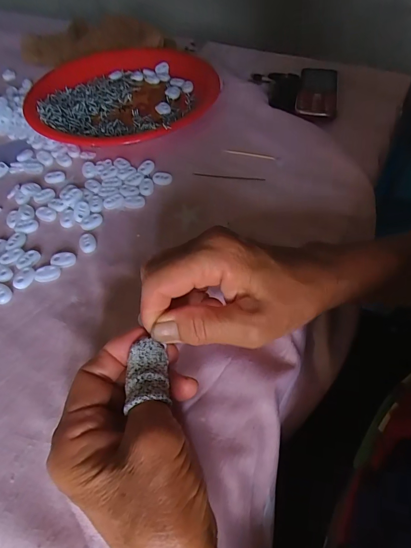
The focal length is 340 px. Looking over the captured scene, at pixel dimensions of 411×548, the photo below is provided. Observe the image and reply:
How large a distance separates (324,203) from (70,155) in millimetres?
294

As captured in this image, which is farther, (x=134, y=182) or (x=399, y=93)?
(x=399, y=93)

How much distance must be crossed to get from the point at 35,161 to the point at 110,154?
0.090 meters

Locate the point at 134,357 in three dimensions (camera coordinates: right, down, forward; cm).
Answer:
(-4.2, 4.9, 20.1)

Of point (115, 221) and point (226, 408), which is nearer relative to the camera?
point (226, 408)

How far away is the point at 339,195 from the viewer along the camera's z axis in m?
0.353

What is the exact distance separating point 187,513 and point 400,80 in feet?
1.988

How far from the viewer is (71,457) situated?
16.4cm

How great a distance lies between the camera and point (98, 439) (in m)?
0.171

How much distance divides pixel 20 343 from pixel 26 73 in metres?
0.491

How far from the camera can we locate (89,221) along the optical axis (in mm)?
342

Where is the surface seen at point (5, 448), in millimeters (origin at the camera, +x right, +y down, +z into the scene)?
(-130, 113, 224)

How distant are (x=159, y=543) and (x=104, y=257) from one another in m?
0.229

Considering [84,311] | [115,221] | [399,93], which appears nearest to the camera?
[84,311]

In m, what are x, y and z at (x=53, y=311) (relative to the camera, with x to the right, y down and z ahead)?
(-0.126, 0.031, 0.287)

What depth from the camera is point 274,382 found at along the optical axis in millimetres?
237

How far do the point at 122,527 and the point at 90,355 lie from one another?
5.17 inches

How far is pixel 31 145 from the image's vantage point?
0.424 m

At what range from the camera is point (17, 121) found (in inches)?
17.63

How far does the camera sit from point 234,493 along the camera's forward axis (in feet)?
0.677

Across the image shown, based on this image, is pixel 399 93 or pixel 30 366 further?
pixel 399 93

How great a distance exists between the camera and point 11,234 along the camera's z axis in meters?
0.336

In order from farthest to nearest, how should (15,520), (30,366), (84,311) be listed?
(84,311) > (30,366) > (15,520)
